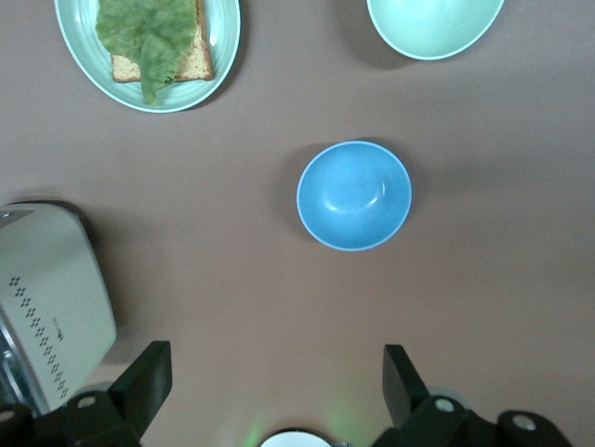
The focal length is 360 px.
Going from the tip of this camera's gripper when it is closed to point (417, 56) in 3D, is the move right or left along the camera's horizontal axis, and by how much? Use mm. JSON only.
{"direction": "right", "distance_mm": 131}

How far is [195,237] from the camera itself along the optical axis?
20.14 inches

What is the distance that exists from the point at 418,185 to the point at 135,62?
14.68 inches

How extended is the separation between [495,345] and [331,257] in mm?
305

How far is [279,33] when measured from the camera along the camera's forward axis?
0.41 meters

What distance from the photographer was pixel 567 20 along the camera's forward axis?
1.296 ft

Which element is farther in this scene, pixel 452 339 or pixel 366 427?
pixel 366 427

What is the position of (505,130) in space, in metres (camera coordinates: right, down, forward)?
(0.253, -0.119, 0.441)

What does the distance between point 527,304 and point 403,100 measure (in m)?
0.36

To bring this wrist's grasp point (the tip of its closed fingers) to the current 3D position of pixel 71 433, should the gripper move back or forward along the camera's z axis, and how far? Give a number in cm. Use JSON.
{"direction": "back", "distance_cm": 7.3}

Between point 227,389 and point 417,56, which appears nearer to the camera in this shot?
point 417,56

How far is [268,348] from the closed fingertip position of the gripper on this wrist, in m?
0.44

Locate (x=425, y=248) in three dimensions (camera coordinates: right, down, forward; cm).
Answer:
(17.6, 2.9, 50.6)

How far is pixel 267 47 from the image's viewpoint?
415mm

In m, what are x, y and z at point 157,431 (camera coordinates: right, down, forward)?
(-0.267, 0.381, 0.667)

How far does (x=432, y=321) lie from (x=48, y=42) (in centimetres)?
63.0

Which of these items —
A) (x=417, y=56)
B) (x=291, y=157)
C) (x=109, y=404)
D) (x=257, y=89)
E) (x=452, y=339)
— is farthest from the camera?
(x=452, y=339)

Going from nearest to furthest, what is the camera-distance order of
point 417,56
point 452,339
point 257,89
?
point 417,56, point 257,89, point 452,339

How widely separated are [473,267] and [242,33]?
1.424 ft

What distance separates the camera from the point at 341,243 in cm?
45.5

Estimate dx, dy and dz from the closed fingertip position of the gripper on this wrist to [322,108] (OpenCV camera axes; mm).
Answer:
(37, -208, 276)

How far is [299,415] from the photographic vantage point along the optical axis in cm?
63.8

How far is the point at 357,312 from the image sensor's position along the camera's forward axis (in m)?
0.55

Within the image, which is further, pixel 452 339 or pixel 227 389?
pixel 227 389

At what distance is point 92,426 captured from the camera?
9.1 centimetres

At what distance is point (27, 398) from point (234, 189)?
0.33 m

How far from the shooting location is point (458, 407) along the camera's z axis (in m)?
0.10
